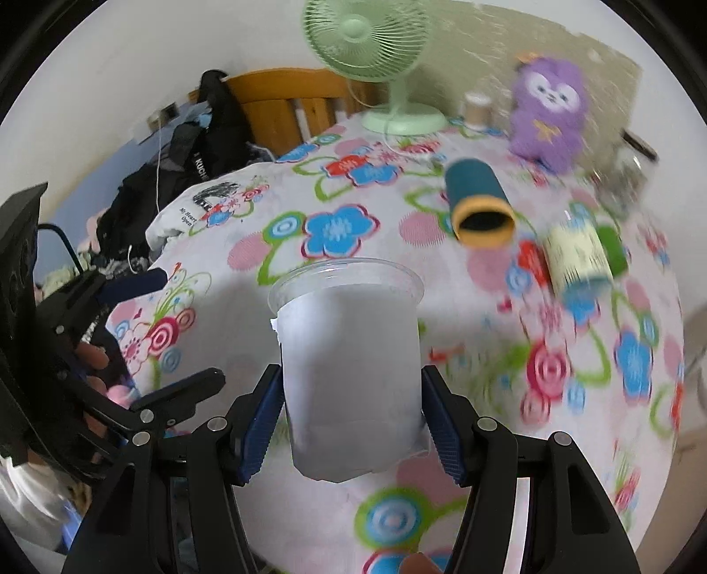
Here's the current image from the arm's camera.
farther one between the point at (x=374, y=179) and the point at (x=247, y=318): the point at (x=374, y=179)
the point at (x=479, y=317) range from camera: 22 centimetres
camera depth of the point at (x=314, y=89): 56 centimetres
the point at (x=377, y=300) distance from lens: 10 centimetres
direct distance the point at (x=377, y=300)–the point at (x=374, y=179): 30 centimetres
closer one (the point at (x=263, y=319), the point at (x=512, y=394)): the point at (x=512, y=394)
